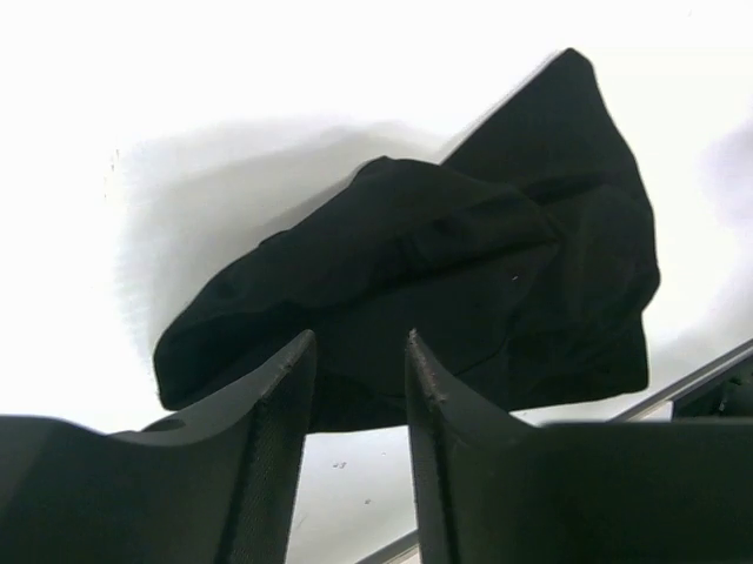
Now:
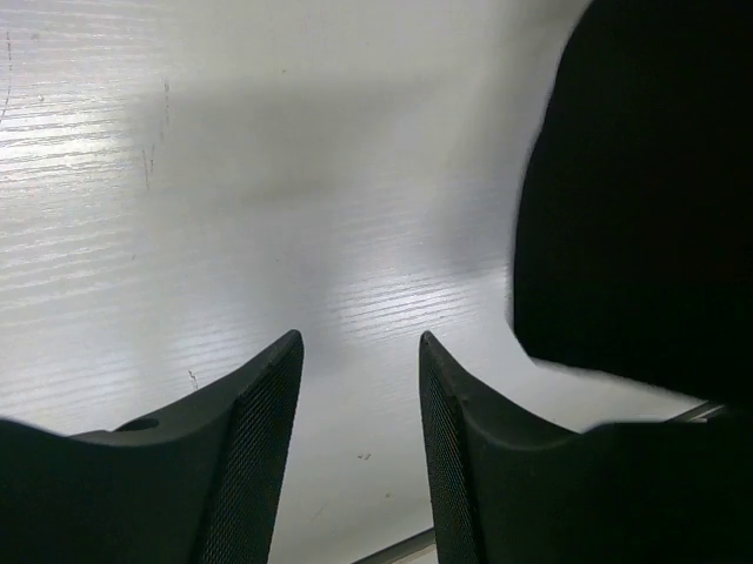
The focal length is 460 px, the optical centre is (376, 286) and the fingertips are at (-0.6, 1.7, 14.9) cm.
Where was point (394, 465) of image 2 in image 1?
[371, 473]
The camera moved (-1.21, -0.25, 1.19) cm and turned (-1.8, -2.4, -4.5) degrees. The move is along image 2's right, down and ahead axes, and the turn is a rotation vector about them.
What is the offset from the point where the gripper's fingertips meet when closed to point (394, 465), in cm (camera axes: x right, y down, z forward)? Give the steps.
In image 1: (371, 473)
Lens distortion: small
Corrected for the turn = (371, 473) rotated by (1.8, 2.4, 4.5) degrees = (376, 456)
Parallax in x = 376 − 394 = -18 px
Pixels from centre = 376 − 376 = 0 px
Depth = (focal length × move right − pixels from centre × move ahead) / parallax = (460 × (-1.21) − 0 × 1.19) / (-18) = (-556.6 − 0) / (-18) = -556.6 / (-18) = 30.9 cm
Right of the camera = (x − centre x) × depth / focal length = (394 − 376) × 30.9 / 460 = 1.2 cm
Down from the camera = (y − centre y) × depth / focal length = (465 − 286) × 30.9 / 460 = 12.0 cm
From the fingertips = (right, down, depth) − fingertips = (1.2, 12.0, 30.9) − (-0.6, 1.7, 14.9) = (1.8, 10.3, 16.0) cm
Between the fingers? no
